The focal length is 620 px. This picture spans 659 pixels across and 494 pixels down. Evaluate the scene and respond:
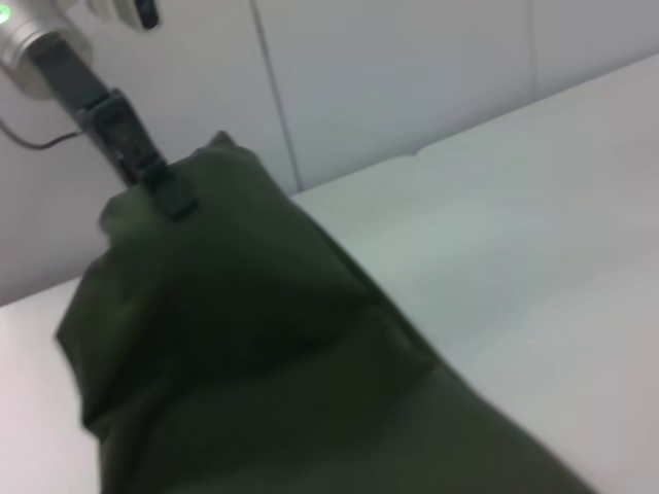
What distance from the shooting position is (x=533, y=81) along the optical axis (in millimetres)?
934

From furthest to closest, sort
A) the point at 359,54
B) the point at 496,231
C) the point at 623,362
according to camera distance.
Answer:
the point at 359,54 → the point at 496,231 → the point at 623,362

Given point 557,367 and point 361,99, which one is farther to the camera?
point 361,99

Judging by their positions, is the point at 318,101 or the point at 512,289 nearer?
the point at 512,289

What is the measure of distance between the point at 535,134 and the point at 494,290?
14.83 inches

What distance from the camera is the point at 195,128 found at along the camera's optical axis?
770mm

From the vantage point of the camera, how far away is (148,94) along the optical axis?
0.737 metres

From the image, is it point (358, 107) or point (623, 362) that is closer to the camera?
point (623, 362)

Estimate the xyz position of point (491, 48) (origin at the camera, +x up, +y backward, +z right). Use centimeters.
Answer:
(28.2, -88.7, 22.0)

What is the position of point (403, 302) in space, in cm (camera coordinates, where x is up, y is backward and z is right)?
(-4.5, -52.1, 5.6)

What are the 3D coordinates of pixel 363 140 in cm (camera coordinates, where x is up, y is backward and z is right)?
(15.0, -86.0, 3.9)

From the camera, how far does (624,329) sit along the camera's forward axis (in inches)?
16.53

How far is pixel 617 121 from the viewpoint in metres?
0.773

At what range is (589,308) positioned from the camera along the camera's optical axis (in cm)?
45.0

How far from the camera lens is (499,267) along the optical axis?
532 mm

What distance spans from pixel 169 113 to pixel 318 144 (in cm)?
19.7

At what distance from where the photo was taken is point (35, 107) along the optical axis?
697 mm

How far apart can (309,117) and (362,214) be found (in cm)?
18.5

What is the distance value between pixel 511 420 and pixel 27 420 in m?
0.374

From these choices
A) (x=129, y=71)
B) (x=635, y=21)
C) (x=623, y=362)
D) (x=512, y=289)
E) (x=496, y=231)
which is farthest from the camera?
(x=635, y=21)

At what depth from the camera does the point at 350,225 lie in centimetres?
69.1

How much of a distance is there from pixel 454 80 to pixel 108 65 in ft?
1.501

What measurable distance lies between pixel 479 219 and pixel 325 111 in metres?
0.296
